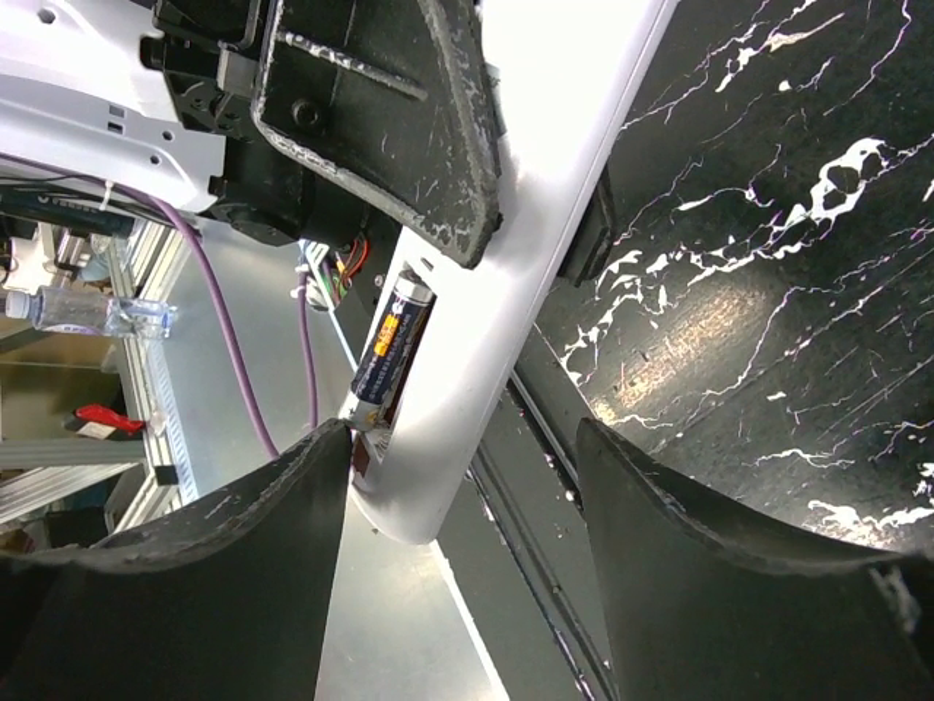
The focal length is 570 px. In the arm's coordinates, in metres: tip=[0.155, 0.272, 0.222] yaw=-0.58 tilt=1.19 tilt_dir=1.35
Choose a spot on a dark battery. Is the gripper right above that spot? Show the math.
Dark battery: at (387, 354)
Spot straight below the gripper: (465, 431)
Error right in the picture ≈ -0.004 m
Error up in the picture ≈ 0.018 m
Picture right, in the arm's axes = (cos(yaw), sin(yaw)) = (cos(-0.58), sin(-0.58)) = (0.836, -0.548)
Picture up, in the arm's axes = (-sin(yaw), cos(yaw)) = (0.548, 0.836)
Move = error right × picture right + error up × picture up = -0.004 × (0.836, -0.548) + 0.018 × (0.548, 0.836) = (0.007, 0.017) m
Goal = tip + move = (0.155, 0.272) + (0.007, 0.017) = (0.162, 0.289) m
Distance to move = √(0.007² + 0.017²) = 0.018 m
Lined up (within 0.02 m)? 0.018 < 0.02, so yes
